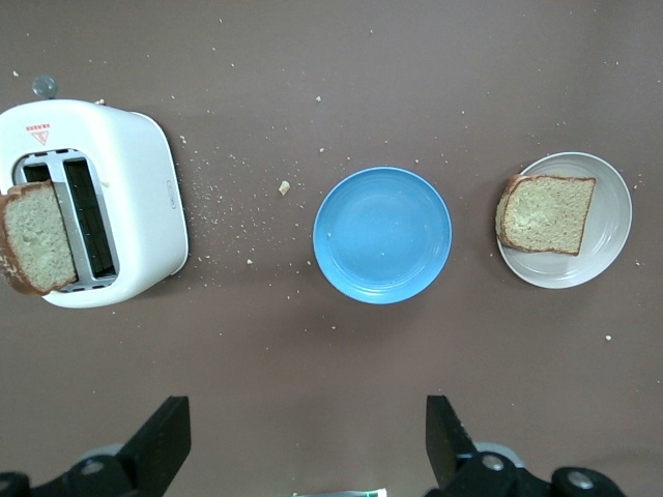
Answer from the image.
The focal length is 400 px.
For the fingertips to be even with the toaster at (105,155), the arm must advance 26 centimeters.
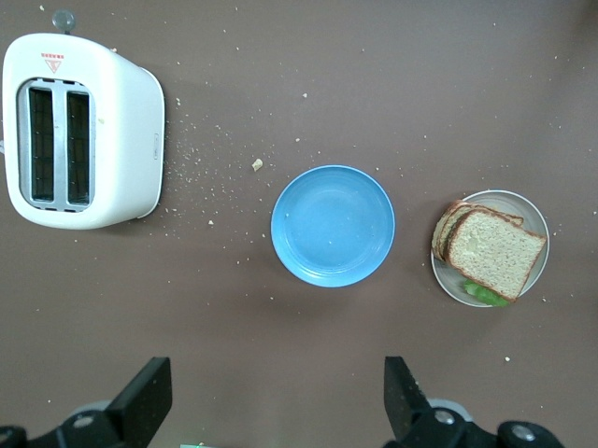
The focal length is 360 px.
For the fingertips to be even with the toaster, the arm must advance 27 centimeters.
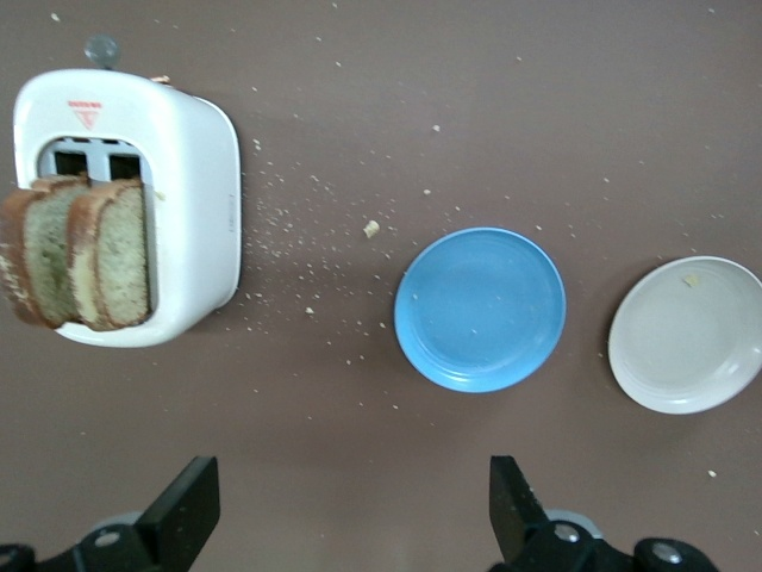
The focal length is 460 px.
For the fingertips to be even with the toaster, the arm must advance 20 centimeters.
